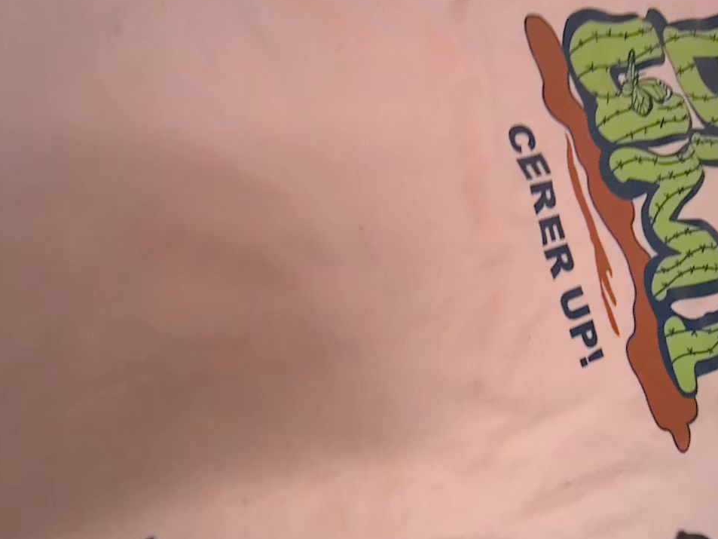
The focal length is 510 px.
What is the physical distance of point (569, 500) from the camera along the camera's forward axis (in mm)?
191

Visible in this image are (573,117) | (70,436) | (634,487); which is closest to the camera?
(70,436)

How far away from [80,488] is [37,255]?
61 mm

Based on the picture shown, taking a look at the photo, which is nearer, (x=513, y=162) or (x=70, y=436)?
(x=70, y=436)

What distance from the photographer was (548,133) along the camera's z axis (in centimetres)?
22.4

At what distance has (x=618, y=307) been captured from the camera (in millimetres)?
218

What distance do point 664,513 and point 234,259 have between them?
204mm

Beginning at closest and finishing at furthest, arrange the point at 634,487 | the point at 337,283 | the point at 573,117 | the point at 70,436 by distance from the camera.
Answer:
the point at 70,436 < the point at 337,283 < the point at 634,487 < the point at 573,117

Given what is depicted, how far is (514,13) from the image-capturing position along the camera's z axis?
232mm

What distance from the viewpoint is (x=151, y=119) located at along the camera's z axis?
0.559 ft

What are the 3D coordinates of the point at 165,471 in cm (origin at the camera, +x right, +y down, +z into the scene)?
(-5.4, 5.4, 15.2)

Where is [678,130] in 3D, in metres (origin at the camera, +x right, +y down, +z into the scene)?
(0.174, -0.070, 0.256)

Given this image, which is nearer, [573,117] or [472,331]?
[472,331]

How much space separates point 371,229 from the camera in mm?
187

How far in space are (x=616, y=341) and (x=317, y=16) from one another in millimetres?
178

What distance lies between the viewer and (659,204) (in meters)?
0.24

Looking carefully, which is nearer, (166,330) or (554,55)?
(166,330)

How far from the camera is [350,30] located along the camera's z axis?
0.20 meters

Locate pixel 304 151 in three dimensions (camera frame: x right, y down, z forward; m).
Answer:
(-0.018, -0.039, 0.184)

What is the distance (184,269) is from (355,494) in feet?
0.28

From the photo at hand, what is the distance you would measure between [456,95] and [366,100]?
4.2 cm

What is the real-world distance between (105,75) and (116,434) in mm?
101

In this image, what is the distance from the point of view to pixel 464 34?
0.22 meters
